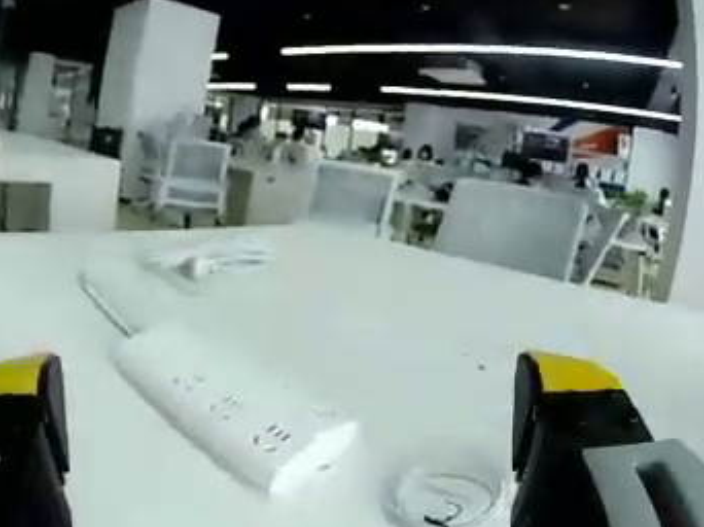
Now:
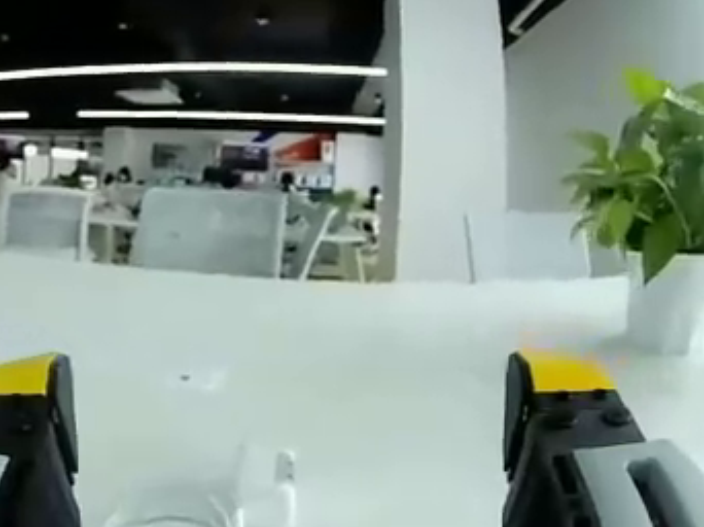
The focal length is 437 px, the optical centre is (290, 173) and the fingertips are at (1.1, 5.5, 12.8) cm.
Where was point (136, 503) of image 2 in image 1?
[435, 459]
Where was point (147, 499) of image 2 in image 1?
[443, 458]
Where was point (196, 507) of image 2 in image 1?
[479, 470]
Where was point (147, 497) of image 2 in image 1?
[443, 456]
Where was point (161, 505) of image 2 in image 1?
[452, 464]
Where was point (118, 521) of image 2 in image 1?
[417, 472]
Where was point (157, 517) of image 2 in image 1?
[446, 473]
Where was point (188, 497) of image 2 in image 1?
[475, 461]
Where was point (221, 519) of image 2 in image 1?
[498, 483]
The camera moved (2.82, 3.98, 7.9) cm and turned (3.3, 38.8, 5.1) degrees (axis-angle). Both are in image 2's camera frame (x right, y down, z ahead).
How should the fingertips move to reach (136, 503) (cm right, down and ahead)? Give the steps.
Match in image 1: (435, 459)
Lens distortion: too large to triangulate
Depth ≈ 18.0 cm
Right of the camera ≈ -8.5 cm
Down from the camera ≈ 18.4 cm
Offset = (right, down, depth) - fingertips = (-8.5, 18.4, 18.0) - (1.1, 5.5, 12.8) = (-9.6, 12.9, 5.2) cm
Between the fingers? no
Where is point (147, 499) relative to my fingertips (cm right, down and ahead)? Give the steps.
Match in image 1: (443, 458)
Lens distortion: too large to triangulate
Depth ≈ 18.5 cm
Right of the camera ≈ -8.0 cm
Down from the camera ≈ 18.3 cm
Offset = (right, down, depth) - fingertips = (-8.0, 18.3, 18.5) - (1.1, 5.5, 12.8) = (-9.1, 12.8, 5.7) cm
Between the fingers? no
